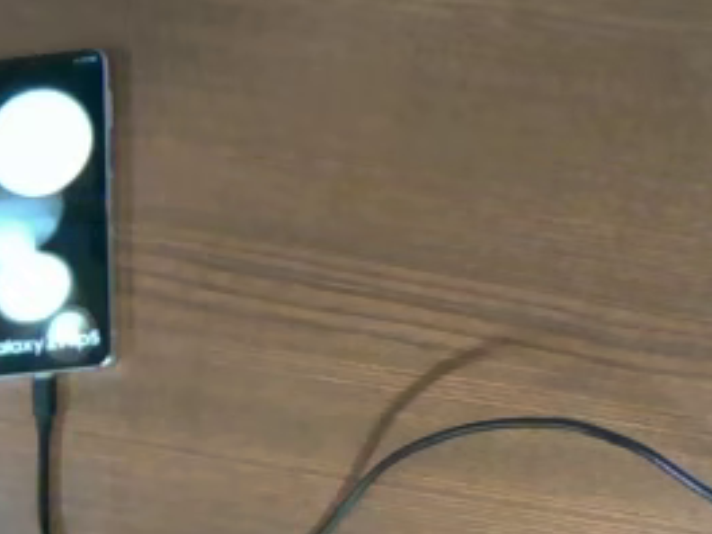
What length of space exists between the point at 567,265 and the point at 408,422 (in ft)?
0.36

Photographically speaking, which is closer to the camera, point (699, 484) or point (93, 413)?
point (699, 484)

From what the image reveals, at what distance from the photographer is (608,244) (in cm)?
42.1

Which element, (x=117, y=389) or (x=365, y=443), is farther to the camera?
(x=117, y=389)

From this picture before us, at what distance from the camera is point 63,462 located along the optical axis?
18.03 inches

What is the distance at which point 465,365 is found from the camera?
424 mm

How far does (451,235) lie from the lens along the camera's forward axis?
1.444 ft

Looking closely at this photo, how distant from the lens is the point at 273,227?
0.46 meters

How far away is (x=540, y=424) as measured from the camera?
408mm

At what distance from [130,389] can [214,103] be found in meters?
0.15

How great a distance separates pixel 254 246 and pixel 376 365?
0.09 metres

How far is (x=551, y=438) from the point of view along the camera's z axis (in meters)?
0.41

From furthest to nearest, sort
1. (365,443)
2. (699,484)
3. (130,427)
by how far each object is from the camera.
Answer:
(130,427) > (365,443) > (699,484)

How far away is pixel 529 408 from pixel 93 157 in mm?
257

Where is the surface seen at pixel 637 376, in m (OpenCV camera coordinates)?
(0.135, 0.053, 0.404)

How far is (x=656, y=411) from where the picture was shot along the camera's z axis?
39.8 cm

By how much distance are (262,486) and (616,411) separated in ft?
0.57

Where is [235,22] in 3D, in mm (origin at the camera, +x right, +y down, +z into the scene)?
(-60, -130, 494)

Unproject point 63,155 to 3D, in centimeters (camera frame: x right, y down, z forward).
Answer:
(-14.5, -5.7, 49.0)

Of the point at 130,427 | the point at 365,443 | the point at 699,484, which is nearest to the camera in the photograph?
the point at 699,484

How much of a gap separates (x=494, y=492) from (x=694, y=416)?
0.10m

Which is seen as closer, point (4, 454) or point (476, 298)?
point (476, 298)

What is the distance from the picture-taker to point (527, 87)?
449mm
